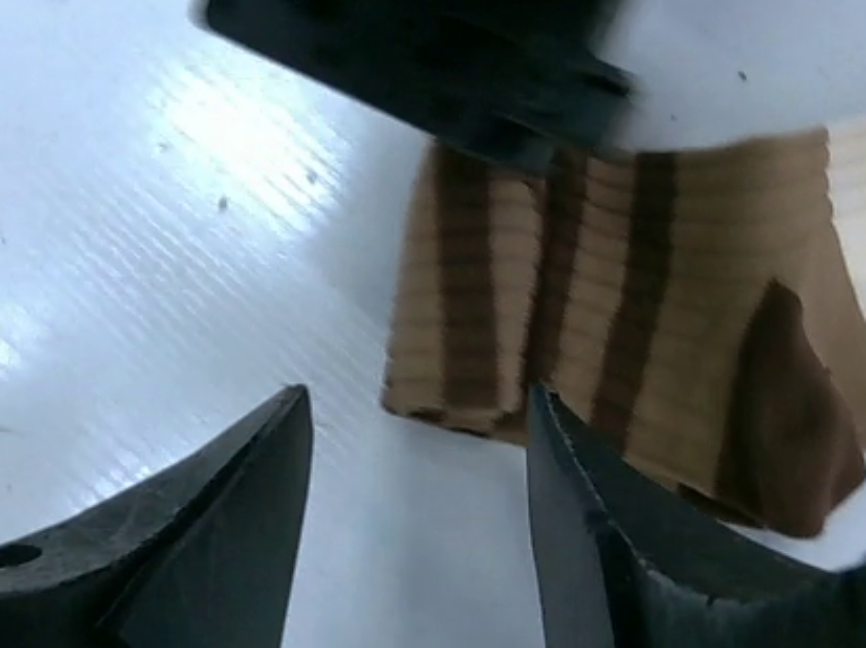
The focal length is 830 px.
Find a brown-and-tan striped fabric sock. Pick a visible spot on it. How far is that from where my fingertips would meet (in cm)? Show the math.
Where the fingertips would meet: at (415, 412), depth ~ 14.9 cm
Brown-and-tan striped fabric sock: at (755, 309), depth ~ 19.1 cm
Forward = object depth - fingertip depth = 19.1 - 14.9 = 4.2 cm
Right of the fingertips ~ 7.7 cm
Down from the fingertips ~ -1.9 cm
Straight-line distance = sqrt(forward**2 + right**2 + down**2) = sqrt(4.2**2 + 7.7**2 + (-1.9)**2) = 9.0 cm
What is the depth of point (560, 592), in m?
0.11
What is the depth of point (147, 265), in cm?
21.1
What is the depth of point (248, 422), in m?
0.13
